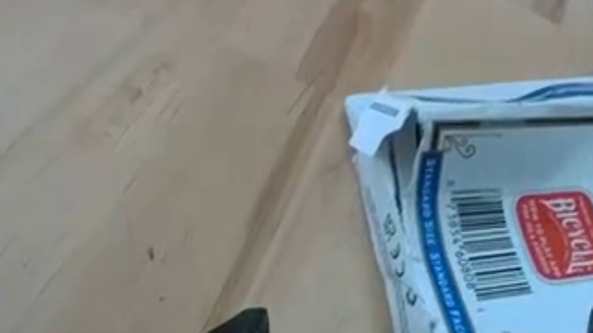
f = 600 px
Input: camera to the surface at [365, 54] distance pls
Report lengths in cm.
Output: 17.1 centimetres
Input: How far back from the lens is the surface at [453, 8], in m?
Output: 0.185 metres
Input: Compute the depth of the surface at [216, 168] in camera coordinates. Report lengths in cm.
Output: 14.7 centimetres
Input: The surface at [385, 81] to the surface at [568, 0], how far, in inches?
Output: 3.1 inches
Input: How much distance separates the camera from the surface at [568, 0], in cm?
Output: 19.5 centimetres
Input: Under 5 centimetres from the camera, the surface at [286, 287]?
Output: no
